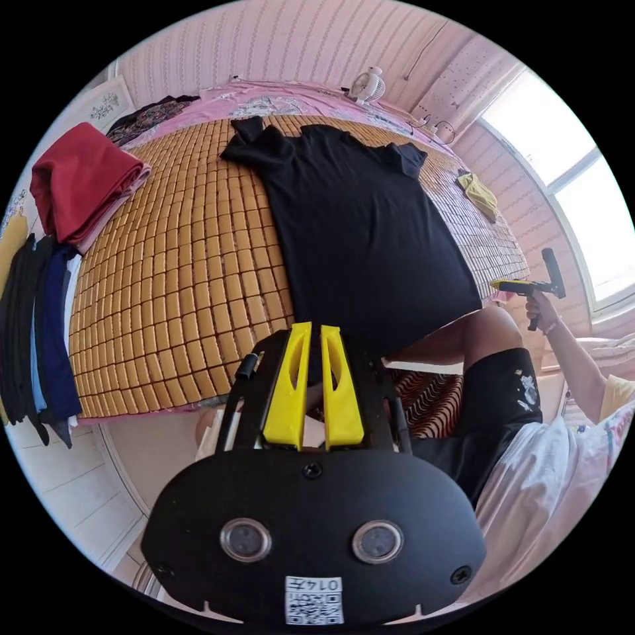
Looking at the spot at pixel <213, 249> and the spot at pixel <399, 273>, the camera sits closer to the spot at pixel <213, 249>.
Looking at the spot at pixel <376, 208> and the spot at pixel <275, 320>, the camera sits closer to the spot at pixel <275, 320>.
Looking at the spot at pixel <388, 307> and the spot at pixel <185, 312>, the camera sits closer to the spot at pixel <185, 312>.
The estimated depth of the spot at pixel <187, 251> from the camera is 250 mm.
